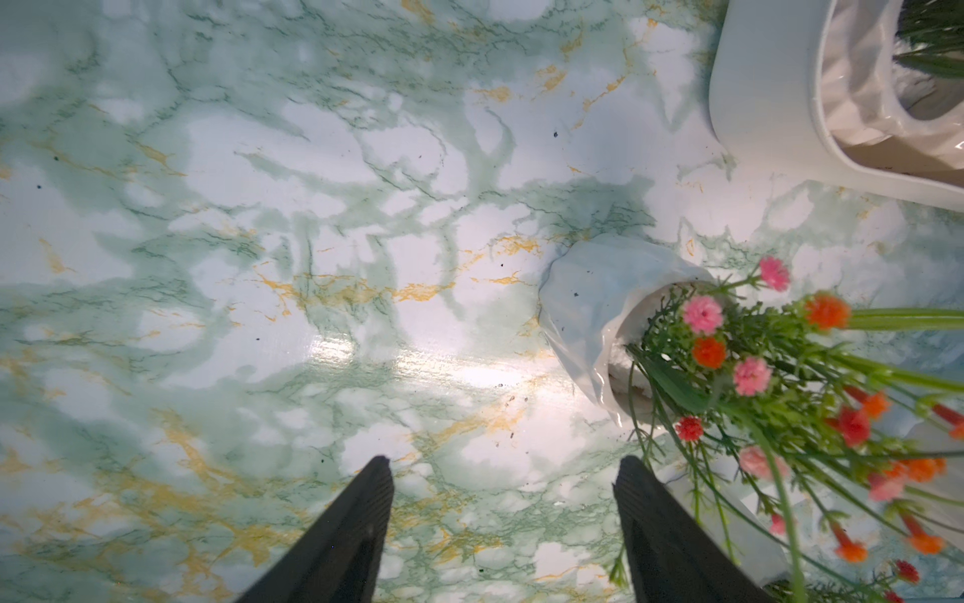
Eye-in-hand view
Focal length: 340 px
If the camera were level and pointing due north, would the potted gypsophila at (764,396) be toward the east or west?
east
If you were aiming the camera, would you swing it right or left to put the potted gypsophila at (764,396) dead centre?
right
